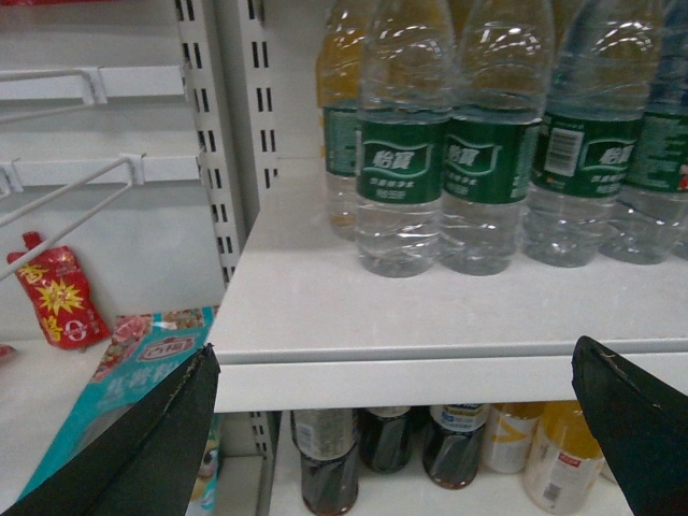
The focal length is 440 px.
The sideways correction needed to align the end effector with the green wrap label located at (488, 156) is 82 mm to the right.
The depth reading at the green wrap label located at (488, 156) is 286 mm.
